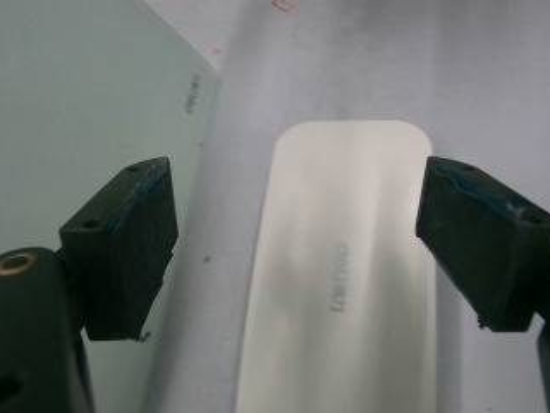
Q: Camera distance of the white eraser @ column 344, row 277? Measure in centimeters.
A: About 12.2 centimeters
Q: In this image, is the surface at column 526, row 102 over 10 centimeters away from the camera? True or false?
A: True
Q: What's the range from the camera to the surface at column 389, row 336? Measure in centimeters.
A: About 11.4 centimeters
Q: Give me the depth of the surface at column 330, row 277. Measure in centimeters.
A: About 12.3 centimeters
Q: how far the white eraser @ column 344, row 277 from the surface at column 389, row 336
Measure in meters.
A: About 0.022 meters
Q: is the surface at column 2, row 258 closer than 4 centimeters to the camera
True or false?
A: False
